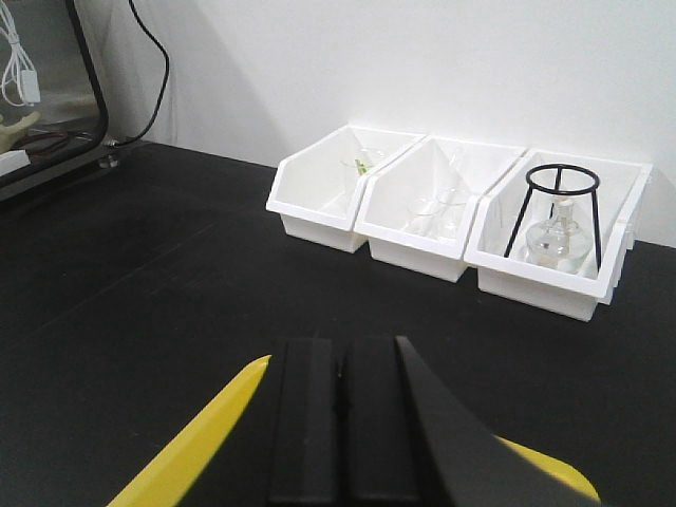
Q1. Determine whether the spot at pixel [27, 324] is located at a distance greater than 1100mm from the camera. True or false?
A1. False.

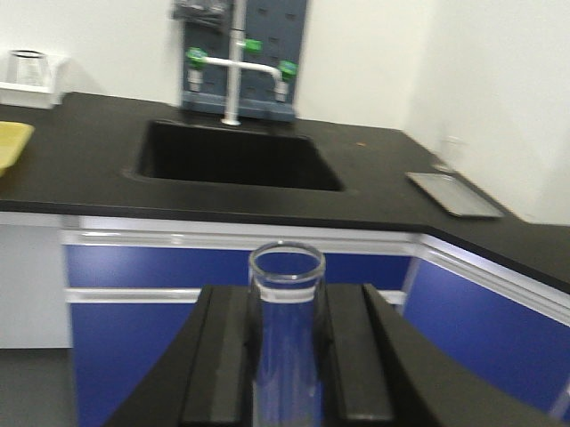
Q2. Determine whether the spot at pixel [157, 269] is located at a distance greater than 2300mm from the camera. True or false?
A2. False.

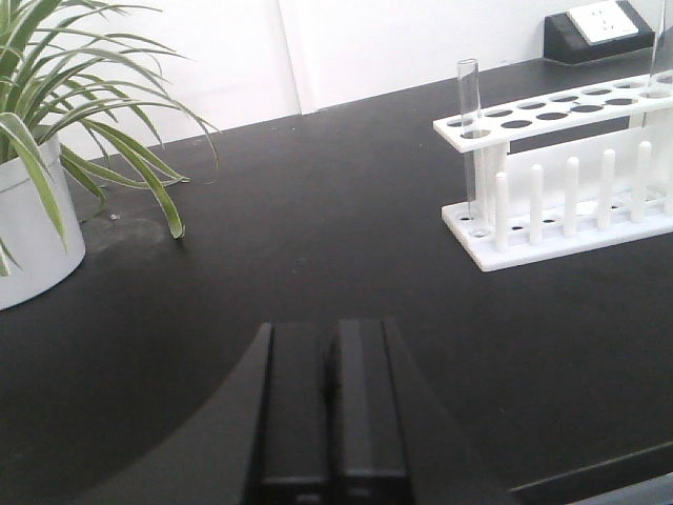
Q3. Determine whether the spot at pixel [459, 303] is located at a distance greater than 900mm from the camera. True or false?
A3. False.

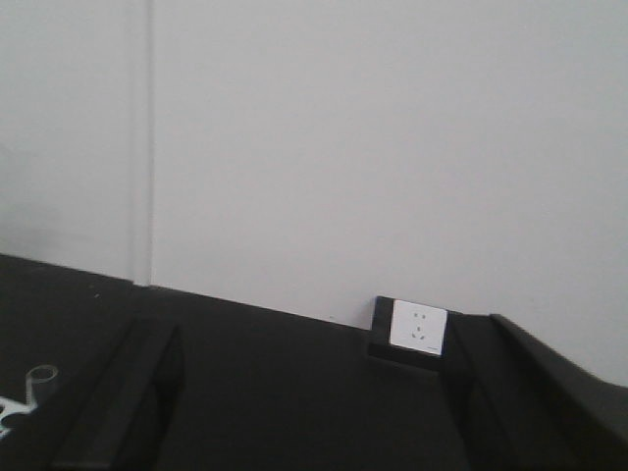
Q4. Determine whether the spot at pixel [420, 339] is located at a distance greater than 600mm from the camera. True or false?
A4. True.

